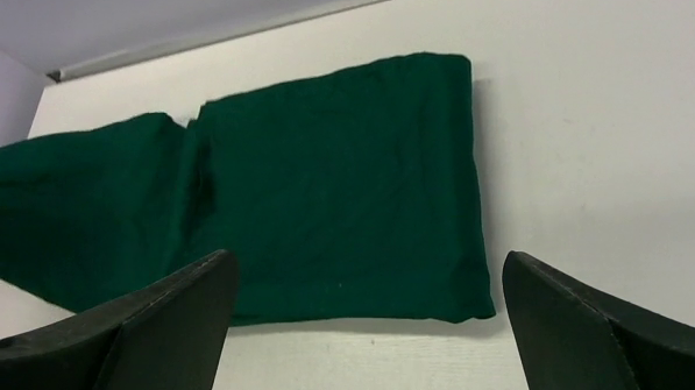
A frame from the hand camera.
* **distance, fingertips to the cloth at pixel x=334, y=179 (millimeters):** 361
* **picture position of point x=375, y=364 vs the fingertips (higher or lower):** lower
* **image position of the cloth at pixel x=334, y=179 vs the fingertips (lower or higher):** higher
